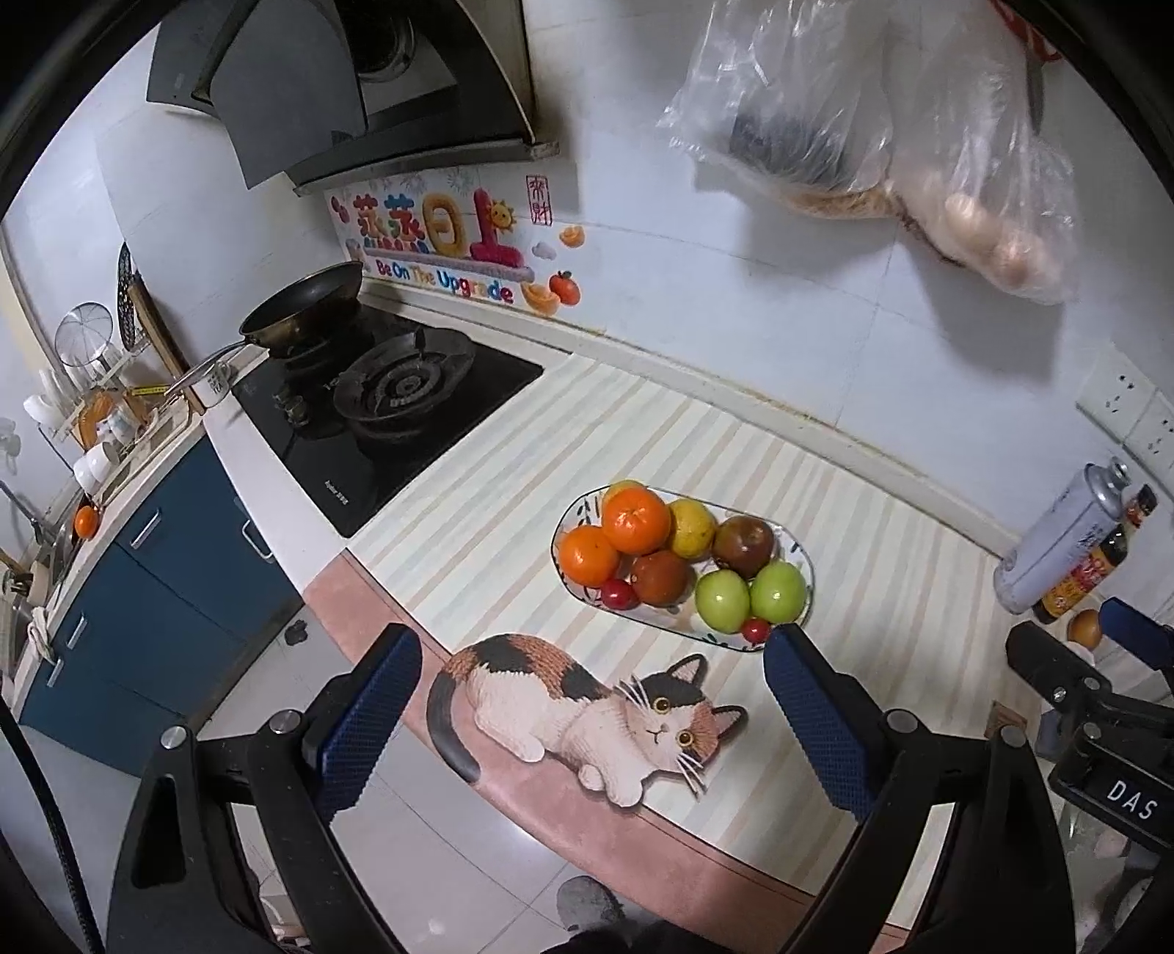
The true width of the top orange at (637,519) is 6.6 centimetres.
